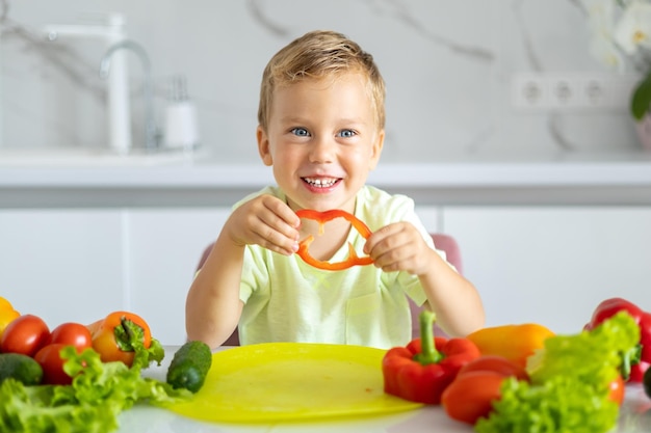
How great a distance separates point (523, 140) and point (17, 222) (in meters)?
1.57

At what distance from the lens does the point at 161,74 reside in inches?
119

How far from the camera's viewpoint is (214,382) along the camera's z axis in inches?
40.4

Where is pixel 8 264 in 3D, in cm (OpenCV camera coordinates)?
(-83, 13, 246)

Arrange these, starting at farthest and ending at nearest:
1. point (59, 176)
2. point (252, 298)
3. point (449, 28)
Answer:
point (449, 28), point (59, 176), point (252, 298)

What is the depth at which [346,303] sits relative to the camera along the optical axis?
1537 millimetres

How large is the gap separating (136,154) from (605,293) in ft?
4.73

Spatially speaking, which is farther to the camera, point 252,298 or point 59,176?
point 59,176

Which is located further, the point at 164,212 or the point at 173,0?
the point at 173,0

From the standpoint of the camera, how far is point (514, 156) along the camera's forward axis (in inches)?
110

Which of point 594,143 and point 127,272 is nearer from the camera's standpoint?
point 127,272

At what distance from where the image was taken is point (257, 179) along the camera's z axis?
2.41 meters

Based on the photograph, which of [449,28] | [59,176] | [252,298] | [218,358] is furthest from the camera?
[449,28]

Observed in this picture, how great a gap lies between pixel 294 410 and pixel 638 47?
7.74ft

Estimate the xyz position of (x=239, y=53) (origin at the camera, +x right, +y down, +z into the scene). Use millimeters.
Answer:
(-275, -522, 3016)

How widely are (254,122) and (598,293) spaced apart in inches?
47.4

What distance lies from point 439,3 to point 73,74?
1199mm

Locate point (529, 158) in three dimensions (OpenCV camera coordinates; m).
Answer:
(0.58, -0.17, 2.67)

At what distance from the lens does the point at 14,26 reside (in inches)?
120

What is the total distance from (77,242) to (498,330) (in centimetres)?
166

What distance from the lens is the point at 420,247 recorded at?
1.24 metres

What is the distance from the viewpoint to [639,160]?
8.20 feet

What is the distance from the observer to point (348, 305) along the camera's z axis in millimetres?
1536
